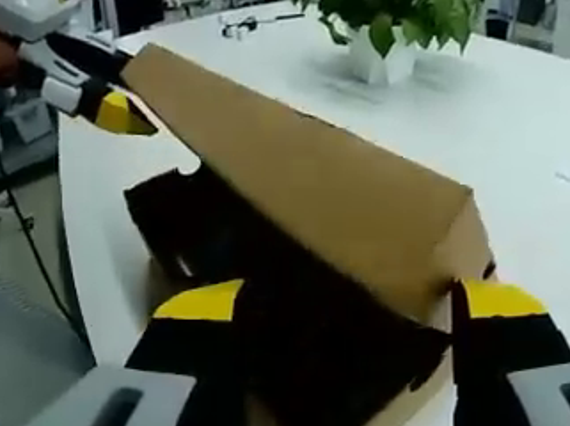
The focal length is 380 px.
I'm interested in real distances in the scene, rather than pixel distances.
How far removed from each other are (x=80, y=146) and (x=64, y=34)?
413mm

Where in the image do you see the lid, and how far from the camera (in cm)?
[293, 173], 14.2 cm

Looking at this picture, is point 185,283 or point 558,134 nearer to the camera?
point 185,283

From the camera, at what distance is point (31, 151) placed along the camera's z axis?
200.5 cm

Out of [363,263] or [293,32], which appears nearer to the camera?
[363,263]

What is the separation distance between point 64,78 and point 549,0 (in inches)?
193.39

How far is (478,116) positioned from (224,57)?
701 millimetres

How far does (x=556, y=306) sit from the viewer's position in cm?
27.5

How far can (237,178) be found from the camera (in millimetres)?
149

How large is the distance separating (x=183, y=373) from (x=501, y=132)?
23.30 inches

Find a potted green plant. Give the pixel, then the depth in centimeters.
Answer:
[391,4], 55.8 centimeters

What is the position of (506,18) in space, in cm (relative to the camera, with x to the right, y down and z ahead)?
(266.7, -226.2, 348.4)

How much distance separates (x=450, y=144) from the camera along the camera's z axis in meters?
0.510

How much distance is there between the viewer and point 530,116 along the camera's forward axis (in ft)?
1.776

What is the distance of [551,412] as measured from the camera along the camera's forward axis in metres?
0.049

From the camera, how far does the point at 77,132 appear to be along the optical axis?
68.0 centimetres

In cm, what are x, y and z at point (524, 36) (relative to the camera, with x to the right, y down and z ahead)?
(272.9, -191.9, 327.9)

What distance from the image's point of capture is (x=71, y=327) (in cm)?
32.5

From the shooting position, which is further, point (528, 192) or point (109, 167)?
point (109, 167)
